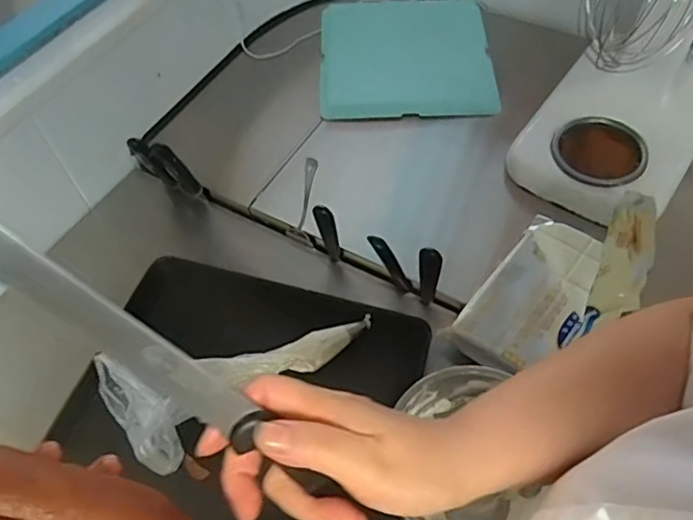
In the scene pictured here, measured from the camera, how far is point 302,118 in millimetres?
1178

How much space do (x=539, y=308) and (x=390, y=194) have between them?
0.964 ft

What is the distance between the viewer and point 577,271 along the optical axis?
75.2cm

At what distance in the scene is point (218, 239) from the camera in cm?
97.7

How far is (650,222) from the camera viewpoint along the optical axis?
74.2cm

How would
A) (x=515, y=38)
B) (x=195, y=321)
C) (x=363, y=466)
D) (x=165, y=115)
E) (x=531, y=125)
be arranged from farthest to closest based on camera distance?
(x=515, y=38), (x=165, y=115), (x=531, y=125), (x=195, y=321), (x=363, y=466)

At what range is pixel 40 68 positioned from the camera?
0.857 metres

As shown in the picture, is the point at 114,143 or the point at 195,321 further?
the point at 114,143

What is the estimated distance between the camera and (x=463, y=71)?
1049mm

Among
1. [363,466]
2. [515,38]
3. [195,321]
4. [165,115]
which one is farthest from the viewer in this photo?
[515,38]

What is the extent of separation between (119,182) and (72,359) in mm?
285

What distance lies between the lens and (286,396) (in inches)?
11.99

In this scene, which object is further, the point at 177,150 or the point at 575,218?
the point at 177,150

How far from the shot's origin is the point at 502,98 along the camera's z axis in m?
1.061

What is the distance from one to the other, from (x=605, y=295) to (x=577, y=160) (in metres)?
0.268

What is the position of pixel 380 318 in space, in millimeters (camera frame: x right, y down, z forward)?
(44, 75, 755)

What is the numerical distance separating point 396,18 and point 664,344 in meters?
0.870

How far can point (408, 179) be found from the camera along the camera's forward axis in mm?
906

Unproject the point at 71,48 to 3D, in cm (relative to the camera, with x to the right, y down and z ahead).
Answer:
(-40.4, -31.2, 87.3)

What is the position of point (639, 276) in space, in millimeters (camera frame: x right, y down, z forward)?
(363, 20, 733)

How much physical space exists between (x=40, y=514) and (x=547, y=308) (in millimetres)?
607

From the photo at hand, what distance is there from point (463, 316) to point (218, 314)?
12.36 inches

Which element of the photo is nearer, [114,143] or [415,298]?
[415,298]
